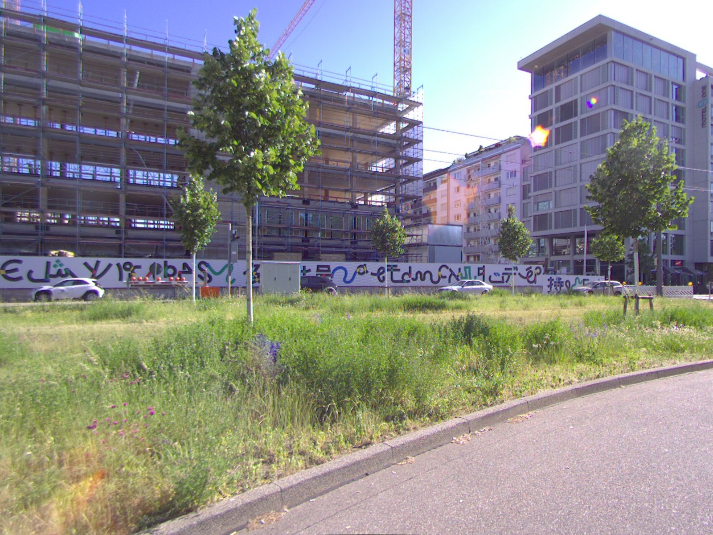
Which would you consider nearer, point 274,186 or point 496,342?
point 496,342

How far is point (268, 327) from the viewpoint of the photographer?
22.6 ft

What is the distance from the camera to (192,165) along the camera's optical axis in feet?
21.8

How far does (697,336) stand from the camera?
8.58 m

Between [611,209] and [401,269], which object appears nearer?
[611,209]

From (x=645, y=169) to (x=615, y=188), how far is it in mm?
865

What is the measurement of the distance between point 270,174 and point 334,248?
125 ft

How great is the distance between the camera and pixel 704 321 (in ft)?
32.9

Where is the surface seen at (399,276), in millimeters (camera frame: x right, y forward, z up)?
(3838, 39245, -731)

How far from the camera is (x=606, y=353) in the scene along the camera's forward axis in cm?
756

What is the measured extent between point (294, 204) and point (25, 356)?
1462 inches

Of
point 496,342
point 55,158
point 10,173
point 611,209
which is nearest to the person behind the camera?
point 496,342

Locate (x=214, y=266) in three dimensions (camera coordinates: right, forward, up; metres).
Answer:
(-10.98, 34.29, 0.08)

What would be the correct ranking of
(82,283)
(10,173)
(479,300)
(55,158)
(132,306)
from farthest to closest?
(55,158)
(10,173)
(82,283)
(479,300)
(132,306)

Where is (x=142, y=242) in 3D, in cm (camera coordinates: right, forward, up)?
(-1830, 3834, 207)

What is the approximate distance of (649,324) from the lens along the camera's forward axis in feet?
28.7

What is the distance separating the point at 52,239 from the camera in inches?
1407

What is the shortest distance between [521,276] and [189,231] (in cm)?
3320

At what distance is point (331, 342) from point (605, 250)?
1311 inches

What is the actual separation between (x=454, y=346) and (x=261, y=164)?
4.02 meters

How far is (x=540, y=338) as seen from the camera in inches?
307

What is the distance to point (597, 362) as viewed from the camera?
6820 mm
